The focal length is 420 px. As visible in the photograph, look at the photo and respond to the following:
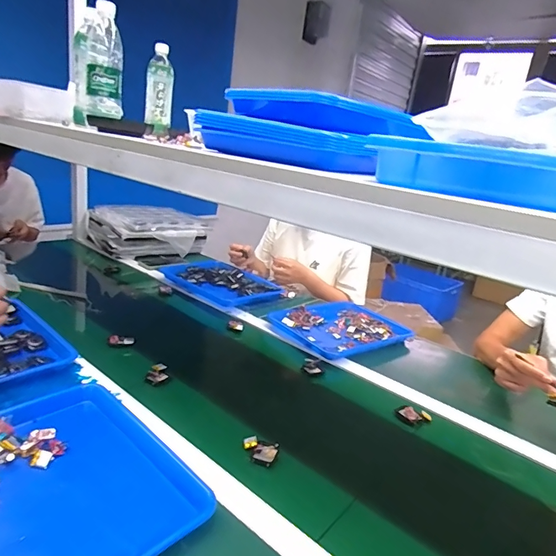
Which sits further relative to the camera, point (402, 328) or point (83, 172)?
point (83, 172)

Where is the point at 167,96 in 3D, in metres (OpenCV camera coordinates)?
(-0.264, -0.433, 1.001)

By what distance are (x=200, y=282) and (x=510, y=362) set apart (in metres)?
0.789

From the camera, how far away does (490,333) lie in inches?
41.34

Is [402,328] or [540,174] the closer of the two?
[540,174]

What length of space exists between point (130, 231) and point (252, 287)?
0.462m

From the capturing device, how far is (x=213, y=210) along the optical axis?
8.496ft

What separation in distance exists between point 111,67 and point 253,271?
29.20 inches

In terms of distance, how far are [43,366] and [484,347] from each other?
3.172 ft

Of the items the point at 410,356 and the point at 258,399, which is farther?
the point at 258,399

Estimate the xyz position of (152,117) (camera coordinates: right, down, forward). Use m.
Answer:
(-0.299, -0.382, 0.999)

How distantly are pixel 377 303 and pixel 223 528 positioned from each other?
2255mm

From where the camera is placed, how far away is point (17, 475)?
1.708 ft

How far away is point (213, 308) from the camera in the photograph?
110.4 cm

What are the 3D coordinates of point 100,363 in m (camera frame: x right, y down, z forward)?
(-0.370, 0.178, 0.874)

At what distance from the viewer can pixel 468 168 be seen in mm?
366

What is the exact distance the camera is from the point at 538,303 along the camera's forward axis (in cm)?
100.0

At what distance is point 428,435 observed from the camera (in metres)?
0.730

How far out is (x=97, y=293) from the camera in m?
1.430

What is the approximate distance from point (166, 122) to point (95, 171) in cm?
44.5

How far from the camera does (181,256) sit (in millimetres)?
1459

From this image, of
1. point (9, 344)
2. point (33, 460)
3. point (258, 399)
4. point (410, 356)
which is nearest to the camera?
point (33, 460)

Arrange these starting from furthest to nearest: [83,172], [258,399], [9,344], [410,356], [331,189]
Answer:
[258,399], [83,172], [410,356], [9,344], [331,189]
